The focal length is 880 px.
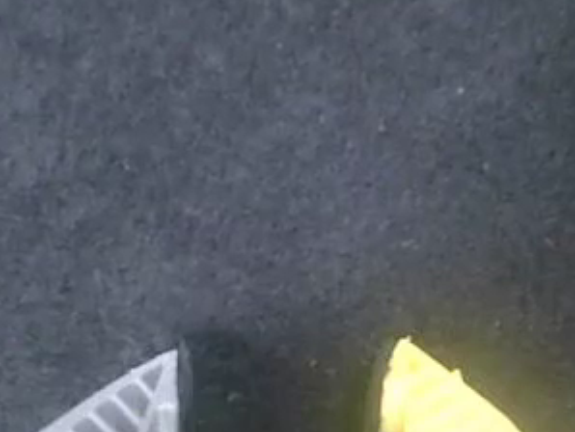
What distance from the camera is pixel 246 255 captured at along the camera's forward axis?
12.0 centimetres

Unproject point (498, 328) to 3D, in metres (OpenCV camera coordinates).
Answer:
(0.031, 0.016, 0.127)

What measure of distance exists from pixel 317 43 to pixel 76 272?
1.75 inches

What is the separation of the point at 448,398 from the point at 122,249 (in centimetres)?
4.7

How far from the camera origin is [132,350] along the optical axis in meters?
0.122

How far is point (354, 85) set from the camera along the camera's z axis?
0.384 feet

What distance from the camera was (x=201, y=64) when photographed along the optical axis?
4.49 inches

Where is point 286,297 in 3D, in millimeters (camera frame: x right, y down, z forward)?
(0, 12, 123)

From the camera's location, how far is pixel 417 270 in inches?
4.88

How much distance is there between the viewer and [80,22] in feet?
0.365

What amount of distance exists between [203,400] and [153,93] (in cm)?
4.4

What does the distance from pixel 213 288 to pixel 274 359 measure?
0.014 meters

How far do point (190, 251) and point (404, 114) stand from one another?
34 mm

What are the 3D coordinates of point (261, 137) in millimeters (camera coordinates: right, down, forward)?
(-3, -10, 117)

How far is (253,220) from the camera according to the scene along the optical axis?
0.120 metres

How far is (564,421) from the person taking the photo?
13.2cm

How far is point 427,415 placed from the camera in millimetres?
108
